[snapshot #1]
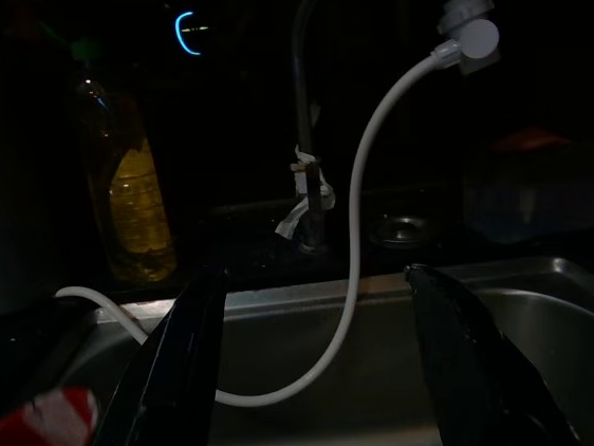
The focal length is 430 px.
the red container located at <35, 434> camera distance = 12.0 inches
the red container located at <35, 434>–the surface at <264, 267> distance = 10.4 inches
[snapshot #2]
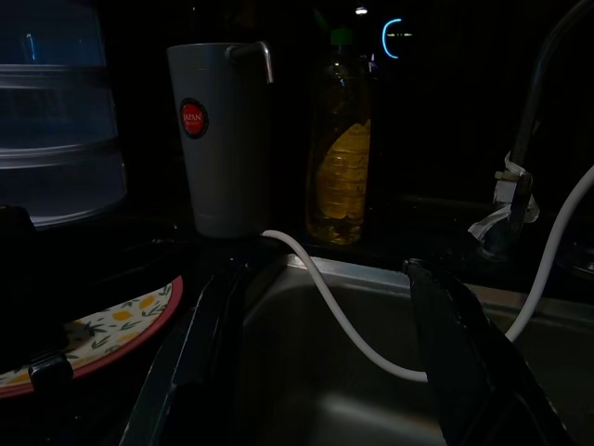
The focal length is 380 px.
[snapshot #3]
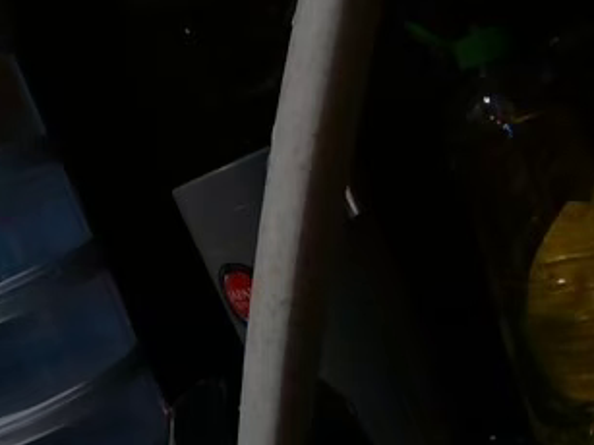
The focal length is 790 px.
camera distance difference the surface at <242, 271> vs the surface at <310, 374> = 16.8 inches
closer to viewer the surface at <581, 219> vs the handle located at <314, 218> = the handle located at <314, 218>
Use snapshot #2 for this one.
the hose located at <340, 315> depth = 17.5 inches
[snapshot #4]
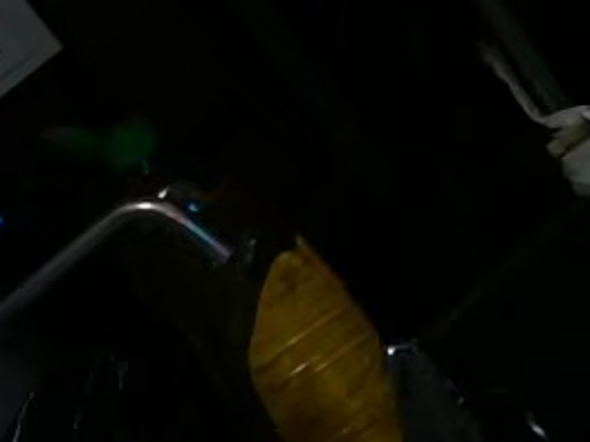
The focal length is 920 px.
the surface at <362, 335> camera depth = 18.7 inches
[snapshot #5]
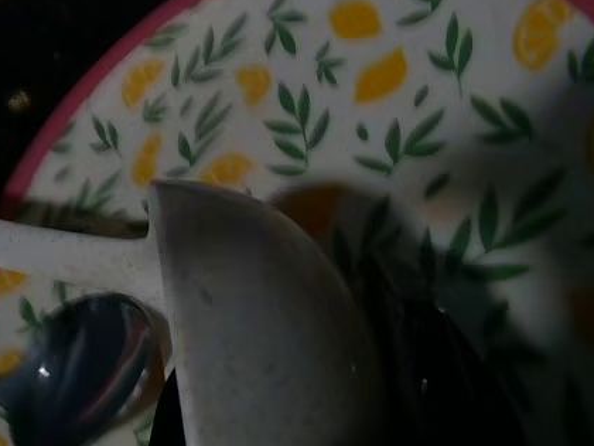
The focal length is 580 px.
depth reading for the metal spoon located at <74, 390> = 5.2 inches
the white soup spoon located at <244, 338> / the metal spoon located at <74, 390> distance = 3.2 inches
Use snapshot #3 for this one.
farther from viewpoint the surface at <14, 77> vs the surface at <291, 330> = the surface at <14, 77>
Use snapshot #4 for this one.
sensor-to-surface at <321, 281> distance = 18.5 inches
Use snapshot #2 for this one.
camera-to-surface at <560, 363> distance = 15.8 inches
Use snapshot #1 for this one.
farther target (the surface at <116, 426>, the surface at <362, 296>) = the surface at <362, 296>
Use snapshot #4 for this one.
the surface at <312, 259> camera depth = 18.5 inches
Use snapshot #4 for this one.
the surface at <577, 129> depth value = 20.6 inches
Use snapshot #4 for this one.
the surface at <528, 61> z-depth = 20.5 inches
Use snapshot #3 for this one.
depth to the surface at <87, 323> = 25.8 inches
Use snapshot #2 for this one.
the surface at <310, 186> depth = 20.2 inches
